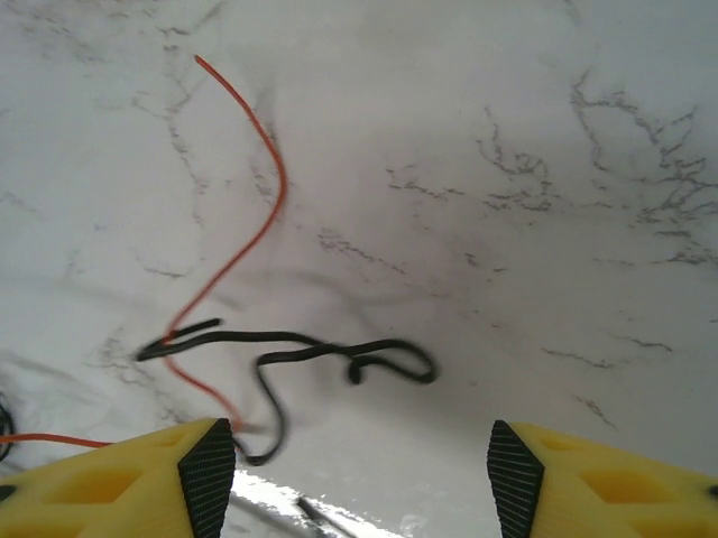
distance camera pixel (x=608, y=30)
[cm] 11.8 centimeters
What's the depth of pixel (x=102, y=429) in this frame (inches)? 6.5 inches
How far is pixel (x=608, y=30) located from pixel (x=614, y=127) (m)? 0.027 meters
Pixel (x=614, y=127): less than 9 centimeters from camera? No
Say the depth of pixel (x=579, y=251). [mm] 116 millimeters
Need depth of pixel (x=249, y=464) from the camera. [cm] 14.3 centimeters
